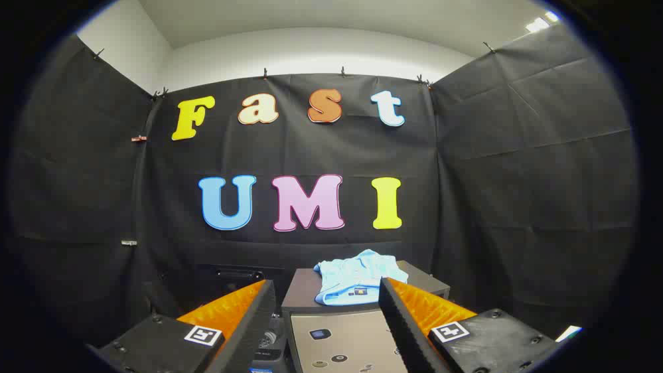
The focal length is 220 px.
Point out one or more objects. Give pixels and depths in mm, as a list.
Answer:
- pale blue clothes (355,277): 508 mm
- washing machine (340,354): 379 mm

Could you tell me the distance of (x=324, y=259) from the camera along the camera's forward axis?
1.014 meters

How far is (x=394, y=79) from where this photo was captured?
127.1 cm

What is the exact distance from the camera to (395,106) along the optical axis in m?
1.226

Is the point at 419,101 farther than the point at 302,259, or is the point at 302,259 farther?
the point at 419,101

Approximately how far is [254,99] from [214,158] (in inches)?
18.22

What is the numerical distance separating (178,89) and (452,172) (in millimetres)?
1967

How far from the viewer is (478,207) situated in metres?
0.863

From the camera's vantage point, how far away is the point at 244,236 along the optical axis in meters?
1.001

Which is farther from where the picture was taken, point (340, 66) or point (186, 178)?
point (340, 66)

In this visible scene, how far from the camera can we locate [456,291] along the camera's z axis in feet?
2.806

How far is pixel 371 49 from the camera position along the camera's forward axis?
1.449m

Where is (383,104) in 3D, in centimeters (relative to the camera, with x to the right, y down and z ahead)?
(32.2, -57.8, 122.4)

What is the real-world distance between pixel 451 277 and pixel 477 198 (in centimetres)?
47.8

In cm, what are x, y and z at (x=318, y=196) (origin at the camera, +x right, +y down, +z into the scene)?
(-6.6, 5.5, 108.4)

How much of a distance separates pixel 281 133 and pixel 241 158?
0.262m

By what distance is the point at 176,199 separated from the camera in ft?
3.247

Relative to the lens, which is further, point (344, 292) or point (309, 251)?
point (309, 251)
